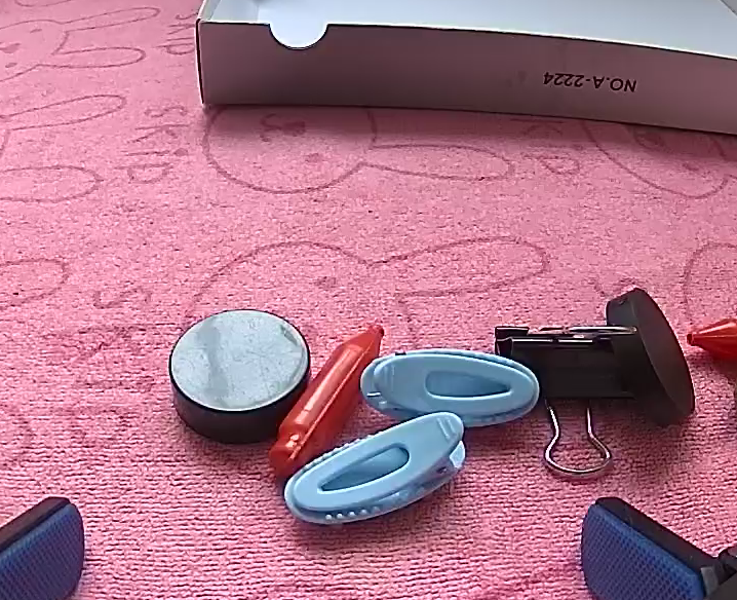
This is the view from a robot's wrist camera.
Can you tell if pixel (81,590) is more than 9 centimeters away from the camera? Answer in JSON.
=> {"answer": true}
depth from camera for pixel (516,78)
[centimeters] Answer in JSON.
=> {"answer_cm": 27.6}
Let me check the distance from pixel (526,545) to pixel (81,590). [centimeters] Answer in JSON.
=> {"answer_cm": 9.4}
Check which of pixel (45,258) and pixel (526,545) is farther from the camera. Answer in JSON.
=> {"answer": "pixel (45,258)"}
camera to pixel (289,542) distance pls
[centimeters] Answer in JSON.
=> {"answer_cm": 15.3}
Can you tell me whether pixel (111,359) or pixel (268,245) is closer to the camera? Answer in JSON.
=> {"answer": "pixel (111,359)"}
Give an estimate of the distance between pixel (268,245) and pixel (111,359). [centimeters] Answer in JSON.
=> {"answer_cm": 6.0}
